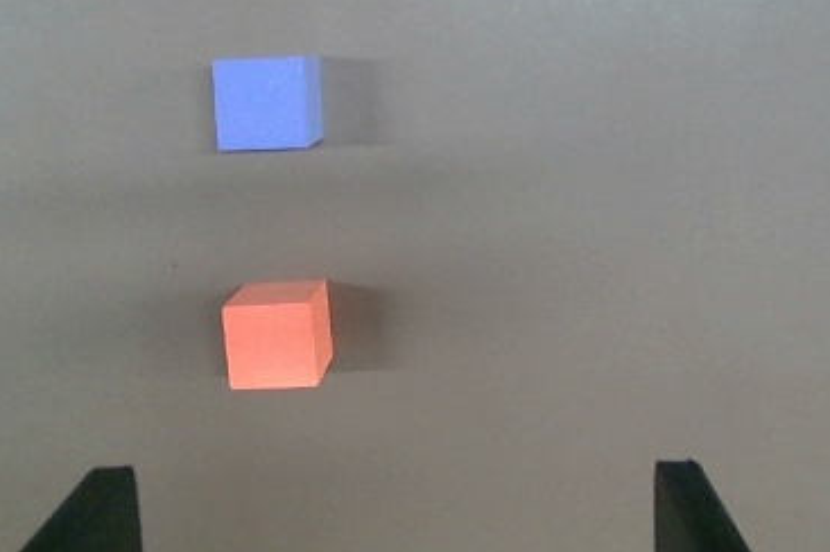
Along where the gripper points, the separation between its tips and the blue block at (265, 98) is 417 mm.
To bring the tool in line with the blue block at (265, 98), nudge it left.
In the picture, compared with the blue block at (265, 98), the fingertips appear lower.
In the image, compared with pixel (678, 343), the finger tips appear lower.
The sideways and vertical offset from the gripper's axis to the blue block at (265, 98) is 109 mm to the left and 52 mm up.
